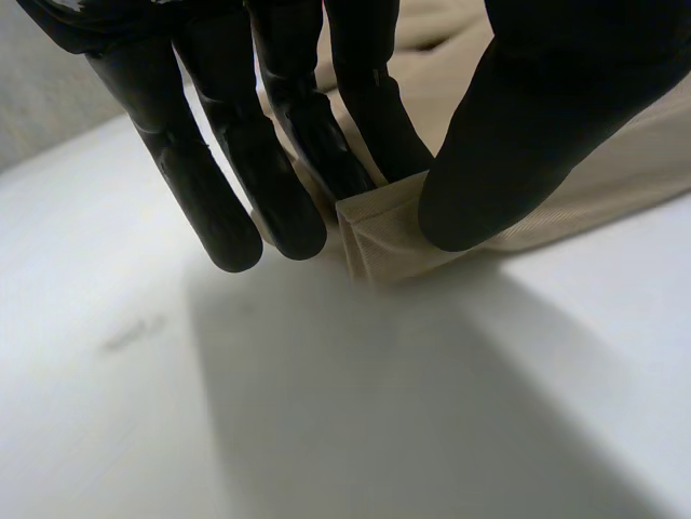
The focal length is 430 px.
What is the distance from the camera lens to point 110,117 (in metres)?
0.620

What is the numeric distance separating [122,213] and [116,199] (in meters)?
0.039

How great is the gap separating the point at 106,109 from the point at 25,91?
3.79 inches

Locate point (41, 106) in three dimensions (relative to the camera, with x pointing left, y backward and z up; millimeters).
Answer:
(426, -586, 219)

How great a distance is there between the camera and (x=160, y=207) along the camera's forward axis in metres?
0.337

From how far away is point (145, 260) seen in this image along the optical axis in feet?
0.906

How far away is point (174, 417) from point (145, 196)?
0.768ft

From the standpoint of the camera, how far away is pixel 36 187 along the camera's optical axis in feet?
1.609

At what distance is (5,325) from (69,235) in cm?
9.9

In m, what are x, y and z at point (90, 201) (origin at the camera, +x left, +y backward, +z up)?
(0.238, -0.391, 0.057)

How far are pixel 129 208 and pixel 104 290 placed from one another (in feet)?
0.371

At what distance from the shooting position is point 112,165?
0.453 meters

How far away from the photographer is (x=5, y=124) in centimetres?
58.2

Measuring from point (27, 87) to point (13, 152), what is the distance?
9.6 centimetres

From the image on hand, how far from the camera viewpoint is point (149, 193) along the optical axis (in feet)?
1.193

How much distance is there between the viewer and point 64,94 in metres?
0.589

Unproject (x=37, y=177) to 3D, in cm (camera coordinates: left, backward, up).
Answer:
(38.0, -51.6, 10.5)

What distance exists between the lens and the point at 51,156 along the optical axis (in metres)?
0.575
